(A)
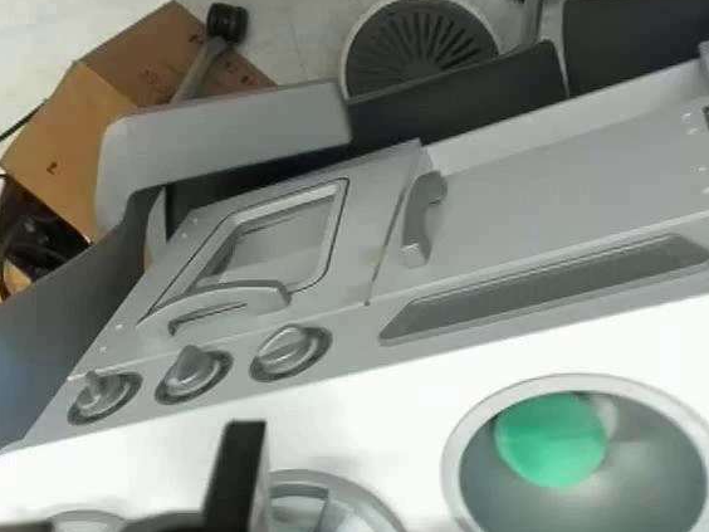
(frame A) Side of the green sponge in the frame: right.
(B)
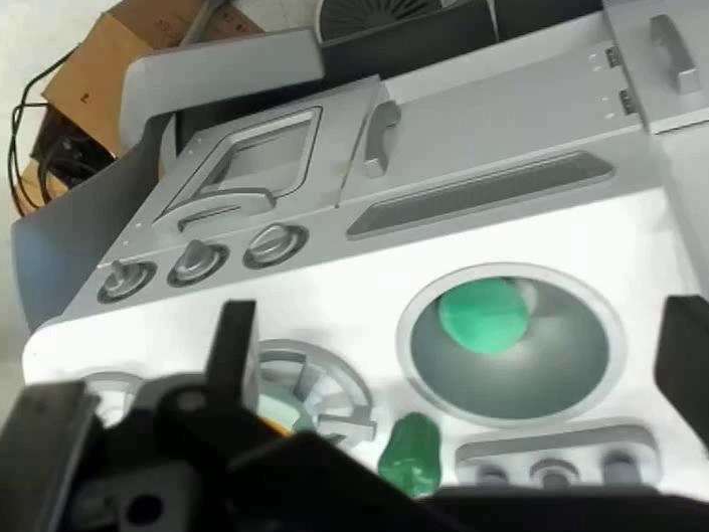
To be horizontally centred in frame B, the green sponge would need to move left.
